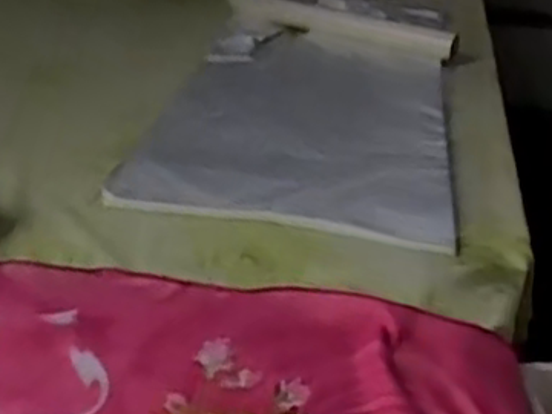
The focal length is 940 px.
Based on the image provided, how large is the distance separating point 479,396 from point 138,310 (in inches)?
9.38

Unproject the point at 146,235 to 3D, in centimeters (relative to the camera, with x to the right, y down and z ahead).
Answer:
(-10.3, 2.2, 75.9)

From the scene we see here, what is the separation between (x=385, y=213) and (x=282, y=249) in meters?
0.113

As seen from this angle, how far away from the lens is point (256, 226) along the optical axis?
2.568ft

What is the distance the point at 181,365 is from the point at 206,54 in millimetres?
624

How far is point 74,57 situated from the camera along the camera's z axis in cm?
106.9

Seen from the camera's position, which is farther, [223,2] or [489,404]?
[223,2]

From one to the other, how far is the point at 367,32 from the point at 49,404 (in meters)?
0.787

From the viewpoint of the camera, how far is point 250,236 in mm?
769

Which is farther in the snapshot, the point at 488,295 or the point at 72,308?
the point at 488,295

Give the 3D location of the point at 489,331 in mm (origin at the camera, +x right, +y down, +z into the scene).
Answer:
(154, 90, 685)

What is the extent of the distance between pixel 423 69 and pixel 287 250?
518mm

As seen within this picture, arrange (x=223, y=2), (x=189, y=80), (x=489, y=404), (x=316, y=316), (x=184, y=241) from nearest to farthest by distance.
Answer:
(x=489, y=404)
(x=316, y=316)
(x=184, y=241)
(x=189, y=80)
(x=223, y=2)

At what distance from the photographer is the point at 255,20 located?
4.069 ft

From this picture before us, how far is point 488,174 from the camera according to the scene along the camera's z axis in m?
0.927

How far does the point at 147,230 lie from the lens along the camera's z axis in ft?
2.499

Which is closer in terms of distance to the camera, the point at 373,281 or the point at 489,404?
the point at 489,404

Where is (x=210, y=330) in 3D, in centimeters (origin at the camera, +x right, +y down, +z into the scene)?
(-4.4, 8.4, 65.4)

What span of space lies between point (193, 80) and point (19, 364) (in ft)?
1.588

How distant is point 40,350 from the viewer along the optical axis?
2.070 feet

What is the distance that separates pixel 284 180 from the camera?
85.7 cm

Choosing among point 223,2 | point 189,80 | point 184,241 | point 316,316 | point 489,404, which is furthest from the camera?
point 223,2

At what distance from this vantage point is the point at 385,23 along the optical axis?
1286 millimetres
